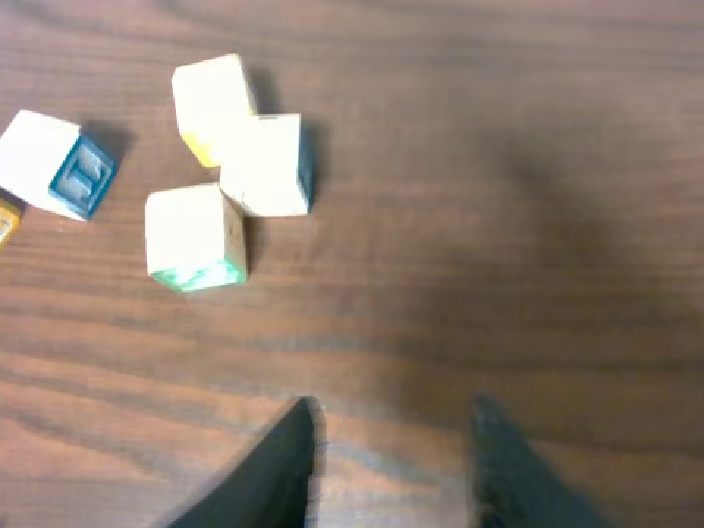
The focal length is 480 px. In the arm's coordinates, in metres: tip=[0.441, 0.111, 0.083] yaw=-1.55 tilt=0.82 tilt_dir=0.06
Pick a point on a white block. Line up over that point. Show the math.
White block: at (267, 166)
Spot straight below the gripper: (393, 446)
Offset right in the picture ≈ -0.048 m
Offset up in the picture ≈ 0.102 m
Picture right, in the arm's axes = (cos(yaw), sin(yaw)) = (cos(-1.55), sin(-1.55)) = (0.021, -1.000)
Picture up, in the arm's axes = (-sin(yaw), cos(yaw)) = (1.000, 0.021)
Move = offset right × picture right + offset up × picture up = -0.048 × (0.021, -1.000) + 0.102 × (1.000, 0.021) = (0.101, 0.050) m
New position = tip + move = (0.441, 0.111) + (0.101, 0.050) = (0.542, 0.161) m
Length of the move = √(0.101² + 0.050²) = 0.113 m
Lined up to begin with (within 0.02 m)? 0.113 ≥ 0.02, so no
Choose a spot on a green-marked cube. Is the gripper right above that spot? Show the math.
Green-marked cube: at (197, 254)
Spot straight below the gripper: (393, 446)
Offset right in the picture ≈ -0.072 m
Offset up in the picture ≈ 0.066 m
Picture right, in the arm's axes = (cos(yaw), sin(yaw)) = (cos(-1.55), sin(-1.55)) = (0.021, -1.000)
Picture up, in the arm's axes = (-sin(yaw), cos(yaw)) = (1.000, 0.021)
Move = offset right × picture right + offset up × picture up = -0.072 × (0.021, -1.000) + 0.066 × (1.000, 0.021) = (0.064, 0.073) m
New position = tip + move = (0.441, 0.111) + (0.064, 0.073) = (0.505, 0.184) m
Length of the move = √(0.064² + 0.073²) = 0.097 m
Lined up (within 0.02 m)? 0.097 ≥ 0.02, so no
